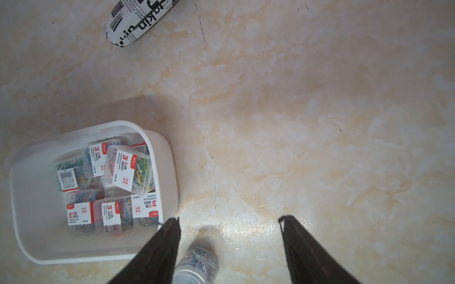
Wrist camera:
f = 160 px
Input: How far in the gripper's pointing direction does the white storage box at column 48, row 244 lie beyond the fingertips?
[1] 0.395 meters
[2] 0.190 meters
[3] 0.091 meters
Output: 3
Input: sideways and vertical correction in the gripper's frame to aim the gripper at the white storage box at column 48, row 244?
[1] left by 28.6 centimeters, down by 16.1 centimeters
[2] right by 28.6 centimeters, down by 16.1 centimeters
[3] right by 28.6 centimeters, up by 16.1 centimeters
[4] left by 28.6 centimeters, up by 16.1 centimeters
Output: 1
